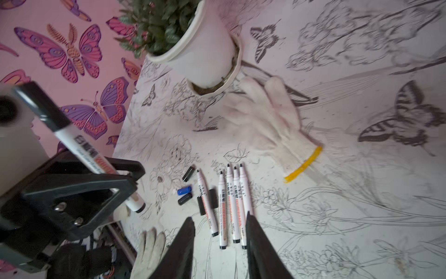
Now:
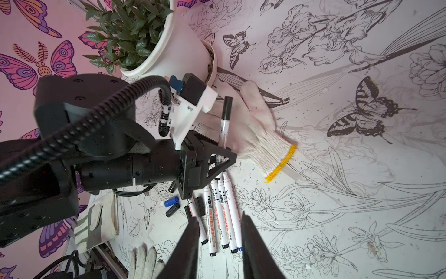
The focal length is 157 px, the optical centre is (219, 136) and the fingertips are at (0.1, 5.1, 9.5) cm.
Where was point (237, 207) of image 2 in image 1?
[252, 204]
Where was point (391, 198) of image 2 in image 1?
[428, 215]
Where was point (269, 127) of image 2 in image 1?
[293, 126]
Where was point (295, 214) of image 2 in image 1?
[314, 218]
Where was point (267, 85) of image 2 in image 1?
[295, 82]
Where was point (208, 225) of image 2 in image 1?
[221, 218]
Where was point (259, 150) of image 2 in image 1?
[280, 148]
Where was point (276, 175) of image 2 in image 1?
[296, 176]
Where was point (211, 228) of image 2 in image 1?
[223, 221]
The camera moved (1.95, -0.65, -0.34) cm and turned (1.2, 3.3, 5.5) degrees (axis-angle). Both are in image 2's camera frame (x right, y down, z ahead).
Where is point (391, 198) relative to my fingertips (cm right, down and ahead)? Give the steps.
Same point in image 1: (428, 215)
Lens distortion: small, but non-square pixels can throw off triangulation
Estimated depth ≈ 18.5 cm
Right of the camera ≈ 20.5 cm
Down from the camera ≈ 6.8 cm
From the fingertips = (right, down, depth) - fingertips = (20.5, 6.8, 18.5) - (0.1, 5.1, 9.5) = (20.4, 1.7, 9.0) cm
Would the fingertips close on that exact spot? no
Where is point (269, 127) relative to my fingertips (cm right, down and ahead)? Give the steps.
Same point in image 1: (293, 126)
Lens distortion: small
With the camera's turn undone = (293, 126) rotated by (-1.2, -3.3, -5.5) degrees = (281, 123)
Disparity in x = 281 - 269 = 12 px
Pixels from centre = 281 - 219 = 62 px
Depth = (focal length · move right - pixels from centre · move ahead) / disparity = (157 · 1.95 - 62 · (-0.34)) / 12 = (306.15 - (-21.08)) / 12 = 327.23 / 12 = 27.3 cm
Right of the camera = (x - centre x) · depth / focal length = (269 - 219) · 27.3 / 157 = 8.7 cm
Down from the camera = (y - centre y) · depth / focal length = (127 - 136) · 27.3 / 157 = -1.6 cm
From the fingertips = (right, down, depth) - fingertips = (8.7, -1.6, 27.3) - (0.1, 5.1, 9.5) = (8.6, -6.7, 17.8) cm
Would the fingertips close on that exact spot? no
